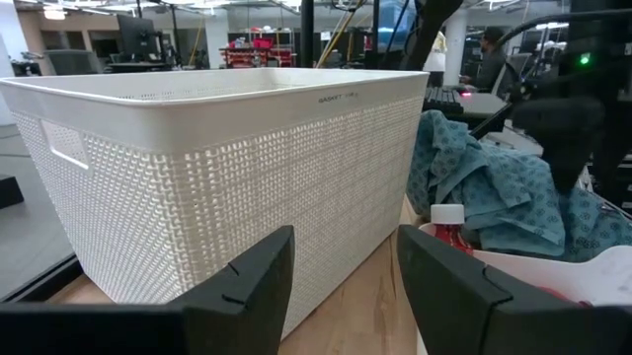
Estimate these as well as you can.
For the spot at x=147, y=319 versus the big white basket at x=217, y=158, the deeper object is the big white basket at x=217, y=158.
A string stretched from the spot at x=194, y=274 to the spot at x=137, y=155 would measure 0.073 m.
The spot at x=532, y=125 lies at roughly 0.307 m from the camera.
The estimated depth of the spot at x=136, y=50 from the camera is 3.659 m.
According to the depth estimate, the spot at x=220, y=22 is 4.508 m from the camera.
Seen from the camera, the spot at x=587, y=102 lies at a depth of 0.282 m.
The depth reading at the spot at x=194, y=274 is 0.184 m.
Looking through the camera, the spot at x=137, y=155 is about 0.163 m away.
